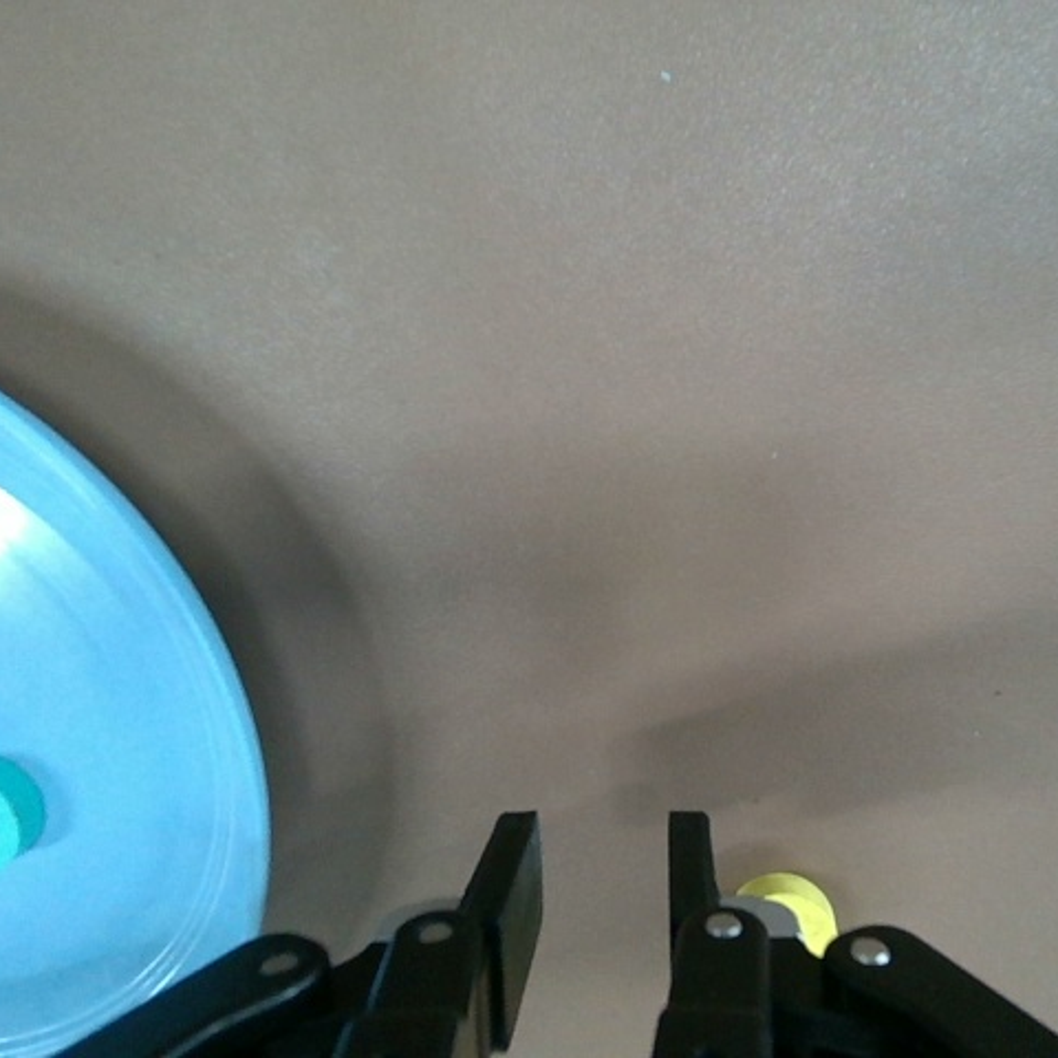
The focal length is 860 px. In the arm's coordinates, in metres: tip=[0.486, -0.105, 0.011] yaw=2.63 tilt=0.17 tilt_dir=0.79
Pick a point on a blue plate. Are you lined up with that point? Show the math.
Blue plate: at (89, 671)
Where the gripper would land: (613, 805)
Error right in the image ≈ -0.108 m
Error up in the image ≈ 0.032 m
Image right, in the arm's axes = (cos(yaw), sin(yaw)) = (cos(2.63), sin(2.63)) = (-0.872, 0.490)
Image up, in the arm's axes = (-sin(yaw), cos(yaw)) = (-0.490, -0.872)
Move = error right × image right + error up × image up = -0.108 × (-0.872, 0.490) + 0.032 × (-0.490, -0.872) = (0.078, -0.081) m
Goal = tip + move = (0.486, -0.105) + (0.078, -0.081) = (0.564, -0.186) m
Length of the move = √(0.078² + (-0.081)²) = 0.112 m
Lined up (within 0.02 m)? 0.112 ≥ 0.02, so no
